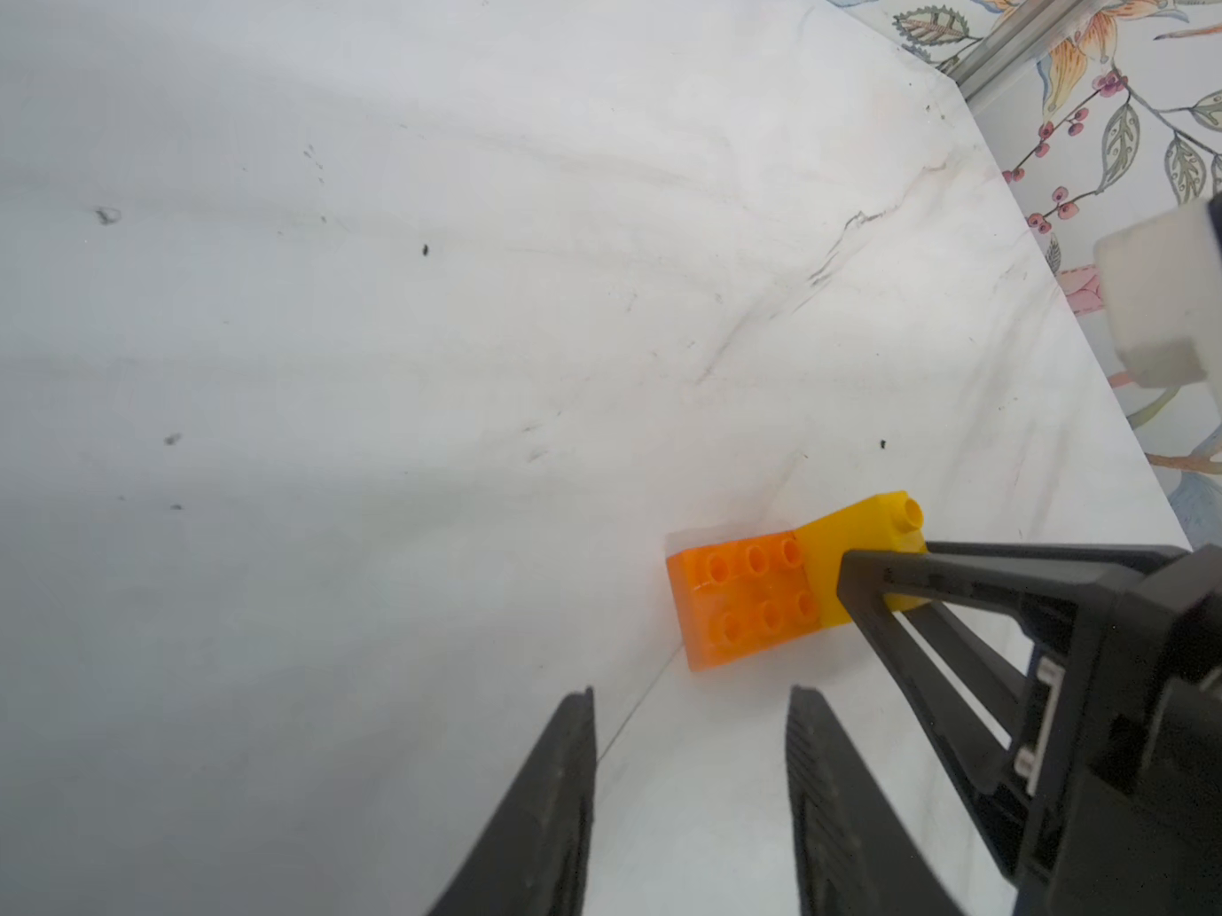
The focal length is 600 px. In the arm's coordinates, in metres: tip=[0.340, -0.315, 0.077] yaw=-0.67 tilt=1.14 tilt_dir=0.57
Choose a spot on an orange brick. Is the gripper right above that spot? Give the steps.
Orange brick: at (746, 604)
Going straight down, the gripper lands at: (531, 748)
Error right in the image ≈ 0.055 m
Error up in the image ≈ 0.036 m
Image right, in the arm's axes = (cos(yaw), sin(yaw)) = (cos(-0.67), sin(-0.67)) = (0.784, -0.621)
Image up, in the arm's axes = (-sin(yaw), cos(yaw)) = (0.621, 0.784)
Move = error right * image right + error up * image up = 0.055 * (0.784, -0.621) + 0.036 * (0.621, 0.784) = (0.065, -0.006) m
New position = tip + move = (0.340, -0.315) + (0.065, -0.006) = (0.405, -0.321) m
Distance to move = sqrt(0.065^2 + (-0.006)^2) = 0.065 m
Lined up (within 0.02 m)? 0.065 >= 0.02, so no
